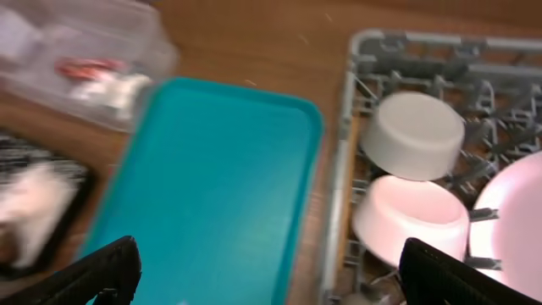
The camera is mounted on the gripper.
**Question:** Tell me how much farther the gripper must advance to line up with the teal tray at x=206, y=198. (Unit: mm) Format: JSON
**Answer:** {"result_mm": 279}

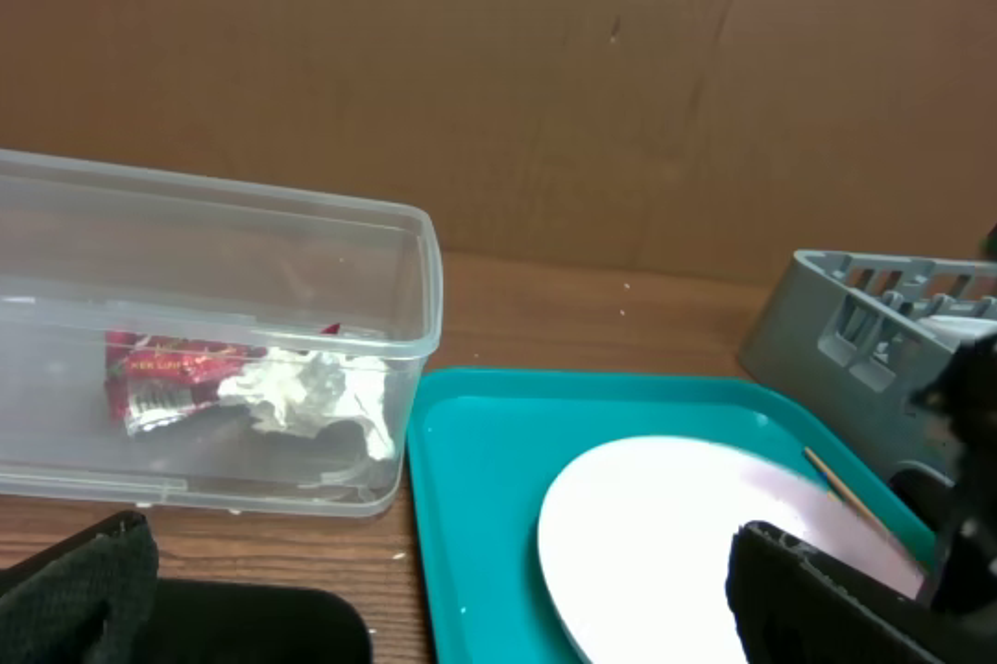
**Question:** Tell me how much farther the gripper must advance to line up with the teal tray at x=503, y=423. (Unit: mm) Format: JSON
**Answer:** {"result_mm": 255}

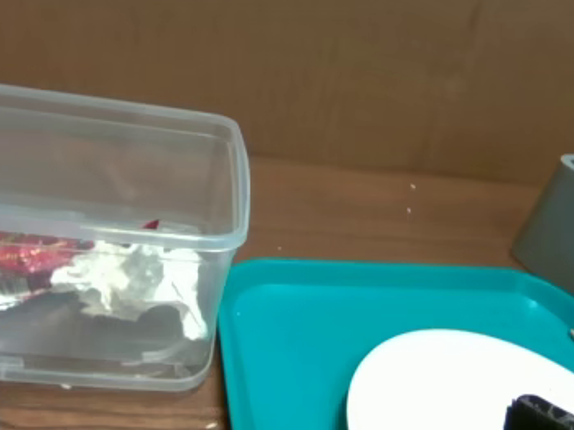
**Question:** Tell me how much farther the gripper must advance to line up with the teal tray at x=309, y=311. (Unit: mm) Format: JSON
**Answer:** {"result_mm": 252}

